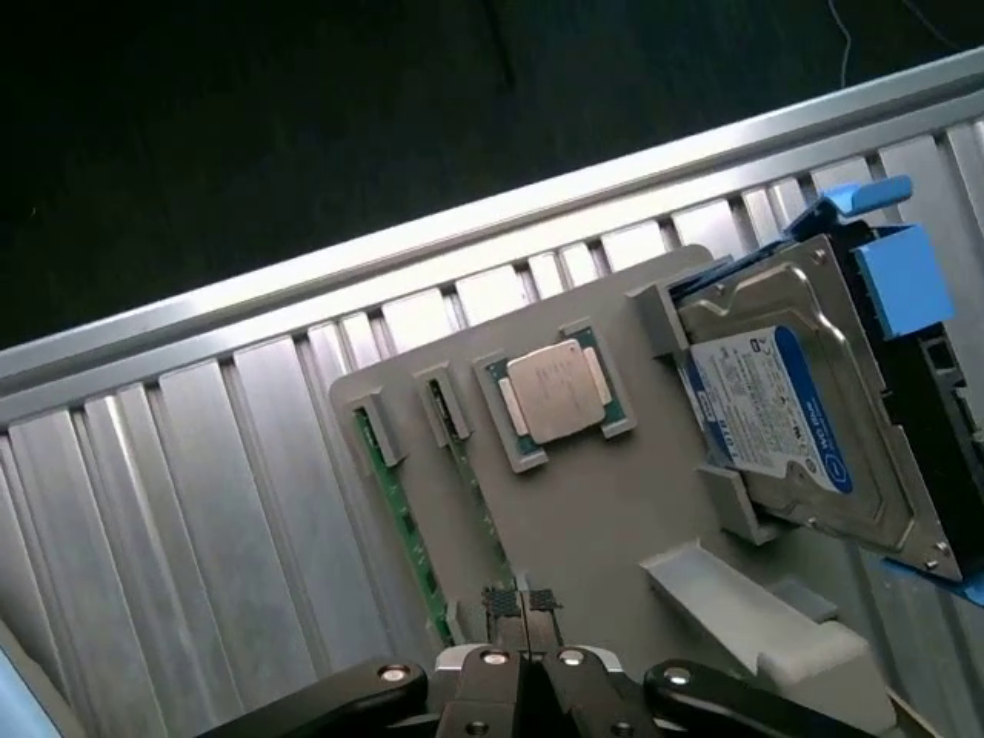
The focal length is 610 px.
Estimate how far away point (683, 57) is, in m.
1.211
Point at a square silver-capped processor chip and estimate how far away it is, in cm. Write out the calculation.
Position in the image: (555, 388)
Edge pixels: (541, 350), (571, 434)
Size in the image = √((571 − 541)² + (434 − 350)²) = 89 px
Actual size ≈ 4.3 cm
Distance = focal length × actual size / size in the image = 610 × 4.3 / 89 = 29.5 cm
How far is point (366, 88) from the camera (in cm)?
118.1
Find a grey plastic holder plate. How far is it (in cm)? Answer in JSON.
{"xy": [609, 503], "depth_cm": 30.4}
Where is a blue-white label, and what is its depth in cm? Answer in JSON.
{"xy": [749, 383], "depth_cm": 23.2}
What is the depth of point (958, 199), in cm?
32.6
